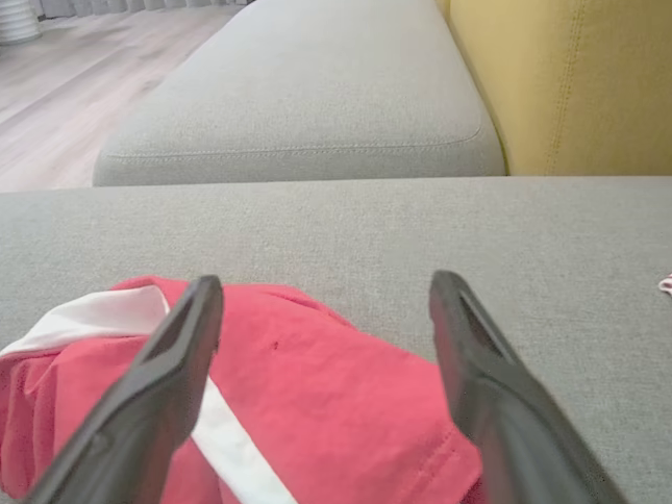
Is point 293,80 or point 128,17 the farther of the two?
point 128,17

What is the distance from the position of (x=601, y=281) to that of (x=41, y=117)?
2.060 meters

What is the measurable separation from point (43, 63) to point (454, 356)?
10.232ft

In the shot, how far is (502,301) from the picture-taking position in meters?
0.312

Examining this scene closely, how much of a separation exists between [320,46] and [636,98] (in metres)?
0.555

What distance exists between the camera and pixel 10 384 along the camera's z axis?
22.1 cm

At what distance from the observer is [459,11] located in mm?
1147

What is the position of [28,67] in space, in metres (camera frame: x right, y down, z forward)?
(-1.577, -0.950, 2.545)

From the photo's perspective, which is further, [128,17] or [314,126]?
[128,17]

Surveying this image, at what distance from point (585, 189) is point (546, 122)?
16.5 centimetres

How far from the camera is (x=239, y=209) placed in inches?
17.27

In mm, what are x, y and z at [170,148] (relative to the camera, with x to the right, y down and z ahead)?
(-219, -137, 668)

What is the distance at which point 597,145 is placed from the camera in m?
0.550

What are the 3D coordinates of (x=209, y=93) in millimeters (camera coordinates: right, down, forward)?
(-187, -235, 749)

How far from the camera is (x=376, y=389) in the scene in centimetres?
21.4

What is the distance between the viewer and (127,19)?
345.2 centimetres

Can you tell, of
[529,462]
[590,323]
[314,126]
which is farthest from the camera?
[314,126]

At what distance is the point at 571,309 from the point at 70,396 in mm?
266

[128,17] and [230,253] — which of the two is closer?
[230,253]

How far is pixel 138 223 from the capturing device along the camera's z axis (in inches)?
16.95

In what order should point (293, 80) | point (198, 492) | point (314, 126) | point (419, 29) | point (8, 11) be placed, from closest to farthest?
1. point (198, 492)
2. point (314, 126)
3. point (293, 80)
4. point (419, 29)
5. point (8, 11)

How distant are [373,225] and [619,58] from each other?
0.313 m

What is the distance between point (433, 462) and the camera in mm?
194
